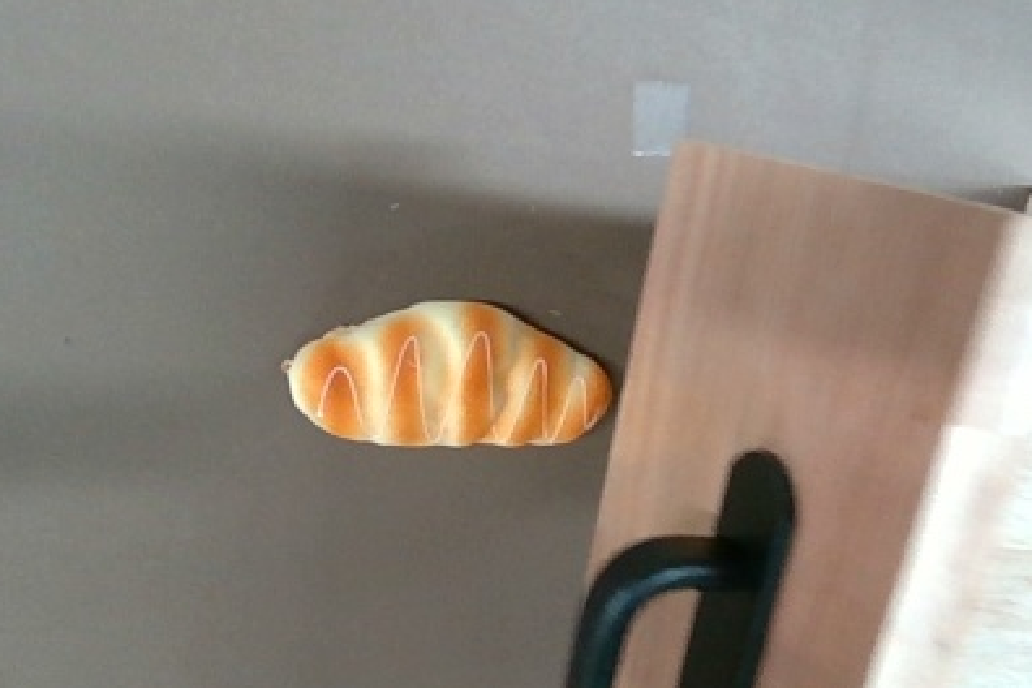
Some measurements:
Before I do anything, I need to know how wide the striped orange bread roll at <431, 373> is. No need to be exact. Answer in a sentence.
My estimate is 6cm.
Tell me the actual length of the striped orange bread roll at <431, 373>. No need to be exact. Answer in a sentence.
It's 13cm long.
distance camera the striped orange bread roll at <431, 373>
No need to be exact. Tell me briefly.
41cm or so.
